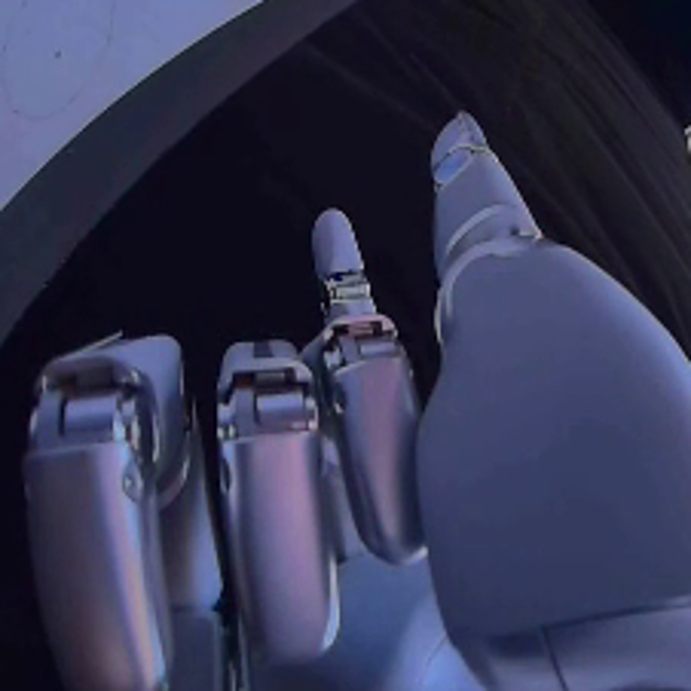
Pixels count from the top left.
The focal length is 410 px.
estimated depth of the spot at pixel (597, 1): 1888 millimetres
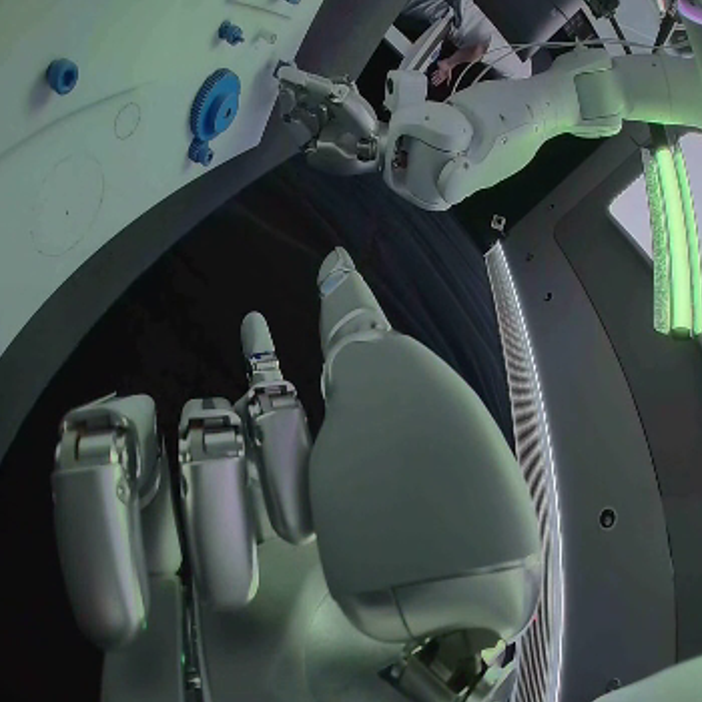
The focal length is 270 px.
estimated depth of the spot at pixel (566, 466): 1187 millimetres
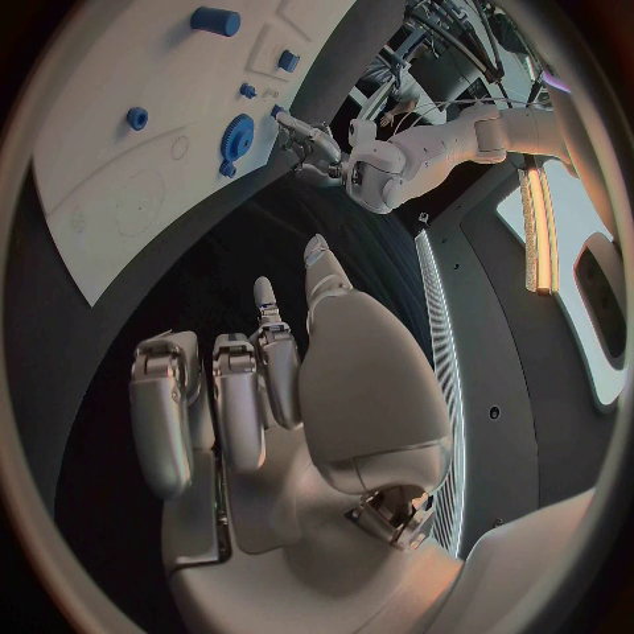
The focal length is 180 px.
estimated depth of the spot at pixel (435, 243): 2190 millimetres
